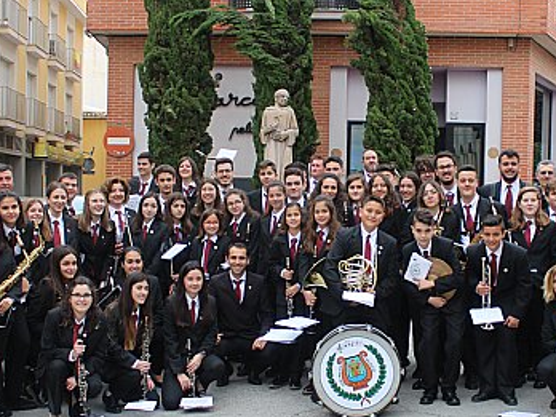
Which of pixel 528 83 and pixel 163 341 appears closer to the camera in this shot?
pixel 163 341

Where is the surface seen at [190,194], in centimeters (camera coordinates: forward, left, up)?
(1143, 91, 15)

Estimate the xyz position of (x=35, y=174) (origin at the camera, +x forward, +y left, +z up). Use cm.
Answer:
(4409, 962, 132)

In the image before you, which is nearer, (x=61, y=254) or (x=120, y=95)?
(x=61, y=254)

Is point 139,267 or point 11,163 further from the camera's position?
point 11,163

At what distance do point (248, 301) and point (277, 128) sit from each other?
373 inches

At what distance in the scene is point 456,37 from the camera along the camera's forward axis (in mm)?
23357

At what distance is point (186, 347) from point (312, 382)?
1127mm

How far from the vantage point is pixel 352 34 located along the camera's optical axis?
70.2ft

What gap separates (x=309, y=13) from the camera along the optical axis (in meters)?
21.8

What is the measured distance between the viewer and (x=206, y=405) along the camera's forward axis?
338 inches

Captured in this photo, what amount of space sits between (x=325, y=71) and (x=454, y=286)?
15219mm

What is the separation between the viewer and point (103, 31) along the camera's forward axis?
948 inches

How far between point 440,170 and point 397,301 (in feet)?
5.50

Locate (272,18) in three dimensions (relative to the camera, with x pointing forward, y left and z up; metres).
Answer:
(21.29, 0.10, 3.68)

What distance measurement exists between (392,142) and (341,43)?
11.8 feet

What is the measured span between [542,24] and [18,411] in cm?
1699

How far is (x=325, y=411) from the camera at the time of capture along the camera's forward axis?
8.57m

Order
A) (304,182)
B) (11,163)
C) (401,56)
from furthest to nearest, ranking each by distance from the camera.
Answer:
1. (11,163)
2. (401,56)
3. (304,182)

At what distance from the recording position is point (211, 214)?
10.1 meters

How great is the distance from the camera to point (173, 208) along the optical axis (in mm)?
10447

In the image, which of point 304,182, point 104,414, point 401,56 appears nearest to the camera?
point 104,414

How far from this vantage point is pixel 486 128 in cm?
2351
